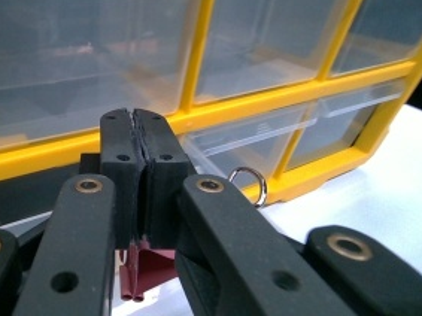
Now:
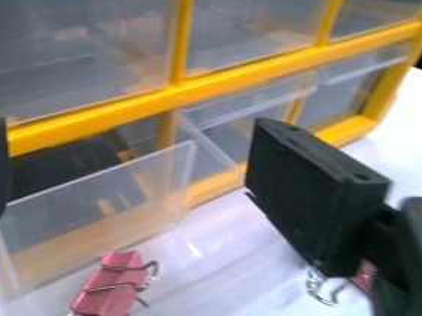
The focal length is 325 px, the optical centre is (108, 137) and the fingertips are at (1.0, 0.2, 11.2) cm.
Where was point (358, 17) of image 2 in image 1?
[357, 54]
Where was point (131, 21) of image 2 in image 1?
[140, 43]
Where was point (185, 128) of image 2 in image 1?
[192, 154]
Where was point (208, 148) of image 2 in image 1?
[212, 173]
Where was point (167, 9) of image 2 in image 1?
[181, 36]
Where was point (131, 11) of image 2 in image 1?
[140, 33]
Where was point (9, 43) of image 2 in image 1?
[19, 59]
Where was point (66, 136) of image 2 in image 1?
[73, 156]
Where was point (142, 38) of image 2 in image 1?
[149, 60]
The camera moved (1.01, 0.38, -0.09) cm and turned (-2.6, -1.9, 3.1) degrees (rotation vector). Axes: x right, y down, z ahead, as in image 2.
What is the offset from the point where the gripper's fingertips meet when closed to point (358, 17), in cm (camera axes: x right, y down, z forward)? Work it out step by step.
In image 1: (357, 54)
Lens distortion: small
With the camera's turn undone = (357, 54) rotated by (2.6, 1.9, -3.1) degrees = (373, 21)
Shift in x = 373 - 358 = 15 px
Pixels from centre = 373 - 108 = 265 px
Depth = (focal length · move right - pixels from centre · move ahead) / shift = (325 · 1.01 - 265 · (-0.09)) / 15 = (328.25 - (-23.85)) / 15 = 352.1 / 15 = 23.5 cm
Right of the camera ≈ 18.3 cm
Down from the camera ≈ -8.8 cm
From the fingertips = (right, down, depth) - fingertips = (18.3, -8.8, 23.5) - (1.0, 0.2, 11.2) = (17.3, -9.0, 12.3) cm
Is that point where the fingertips would close? no
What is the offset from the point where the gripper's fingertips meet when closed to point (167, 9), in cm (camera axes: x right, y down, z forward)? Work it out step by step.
In image 1: (181, 36)
Lens distortion: small
With the camera's turn undone = (181, 36) rotated by (2.6, 1.9, -3.1) degrees = (188, 15)
Shift in x = 188 - 167 = 21 px
Pixels from centre = 188 - 108 = 80 px
Depth = (focal length · move right - pixels from centre · move ahead) / shift = (325 · 1.01 - 80 · (-0.09)) / 21 = (328.25 - (-7.2)) / 21 = 335.45 / 21 = 16.0 cm
Right of the camera = (x - centre x) · depth / focal length = (167 - 108) · 16.0 / 325 = 2.9 cm
Down from the camera = (y - centre y) · depth / focal length = (9 - 137) · 16.0 / 325 = -6.3 cm
From the fingertips = (right, down, depth) - fingertips = (2.9, -6.3, 16.0) - (1.0, 0.2, 11.2) = (1.9, -6.5, 4.8) cm
Is that point where the fingertips would close? no
